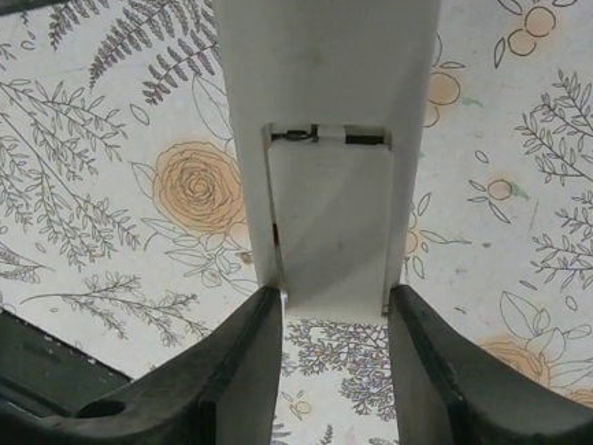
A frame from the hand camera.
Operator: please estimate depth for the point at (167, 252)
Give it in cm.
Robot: That's 25.3 centimeters.
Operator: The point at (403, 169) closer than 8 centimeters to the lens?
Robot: nope
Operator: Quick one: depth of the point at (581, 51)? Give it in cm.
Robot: It's about 18.1 centimeters away.
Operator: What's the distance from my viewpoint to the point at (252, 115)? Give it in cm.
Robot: About 11.1 centimeters.
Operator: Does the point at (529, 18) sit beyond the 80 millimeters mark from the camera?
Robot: yep
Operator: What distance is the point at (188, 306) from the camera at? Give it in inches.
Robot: Around 10.4 inches.
